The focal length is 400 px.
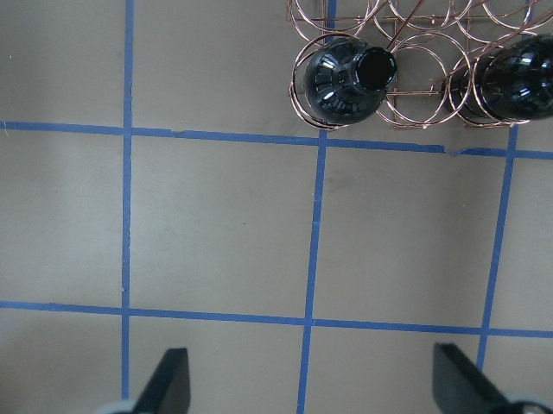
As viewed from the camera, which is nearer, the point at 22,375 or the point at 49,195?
the point at 49,195

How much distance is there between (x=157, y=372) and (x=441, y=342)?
0.51 metres

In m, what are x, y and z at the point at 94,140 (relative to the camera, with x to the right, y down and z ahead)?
(-0.235, -0.081, 0.501)

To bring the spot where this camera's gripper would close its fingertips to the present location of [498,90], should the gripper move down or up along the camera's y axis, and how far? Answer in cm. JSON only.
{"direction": "up", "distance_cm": 16.1}

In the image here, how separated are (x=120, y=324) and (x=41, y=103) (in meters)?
0.30

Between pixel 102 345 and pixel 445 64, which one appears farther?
pixel 102 345

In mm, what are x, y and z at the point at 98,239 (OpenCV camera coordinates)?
(-239, 46, 520)

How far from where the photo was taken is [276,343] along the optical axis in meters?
0.54

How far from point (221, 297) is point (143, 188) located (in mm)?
174

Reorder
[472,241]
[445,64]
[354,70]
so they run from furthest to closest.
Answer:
1. [472,241]
2. [445,64]
3. [354,70]

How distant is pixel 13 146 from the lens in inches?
19.79

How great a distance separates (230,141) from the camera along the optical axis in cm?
50.1

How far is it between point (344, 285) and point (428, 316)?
12.1 cm

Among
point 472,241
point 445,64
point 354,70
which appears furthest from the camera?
point 472,241

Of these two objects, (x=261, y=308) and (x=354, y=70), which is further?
(x=261, y=308)

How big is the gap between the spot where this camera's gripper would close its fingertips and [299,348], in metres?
0.41

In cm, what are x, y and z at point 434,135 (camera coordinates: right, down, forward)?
(19.0, -8.6, 49.9)

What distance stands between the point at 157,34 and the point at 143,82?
5.9cm

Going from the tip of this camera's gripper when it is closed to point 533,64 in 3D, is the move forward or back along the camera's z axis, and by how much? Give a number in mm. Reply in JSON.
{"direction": "forward", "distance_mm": 167}

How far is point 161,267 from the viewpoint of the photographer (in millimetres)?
525

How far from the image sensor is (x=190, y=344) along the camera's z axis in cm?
54.1

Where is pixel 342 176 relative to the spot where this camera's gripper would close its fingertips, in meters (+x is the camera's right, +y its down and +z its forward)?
(0.066, -0.096, 0.347)

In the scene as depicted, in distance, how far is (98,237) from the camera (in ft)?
1.71

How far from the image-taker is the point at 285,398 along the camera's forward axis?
55.2 cm

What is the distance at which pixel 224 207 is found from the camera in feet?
1.68

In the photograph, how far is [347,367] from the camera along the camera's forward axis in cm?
54.5

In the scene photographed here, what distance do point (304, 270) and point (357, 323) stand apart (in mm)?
102
